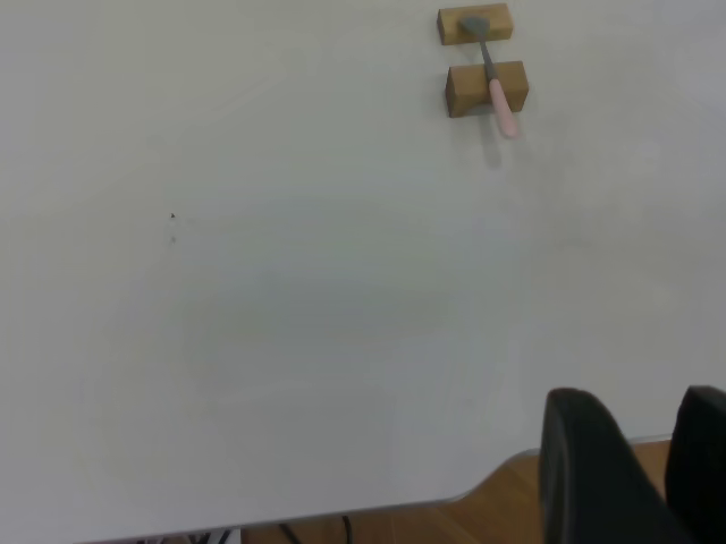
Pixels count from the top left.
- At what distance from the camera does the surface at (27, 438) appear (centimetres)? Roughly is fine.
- 46cm
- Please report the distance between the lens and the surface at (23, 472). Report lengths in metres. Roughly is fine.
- 0.45m
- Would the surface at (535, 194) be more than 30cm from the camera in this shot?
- yes
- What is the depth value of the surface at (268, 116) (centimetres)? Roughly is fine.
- 59cm
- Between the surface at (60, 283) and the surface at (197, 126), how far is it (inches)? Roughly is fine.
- 7in
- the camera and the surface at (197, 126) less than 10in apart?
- no
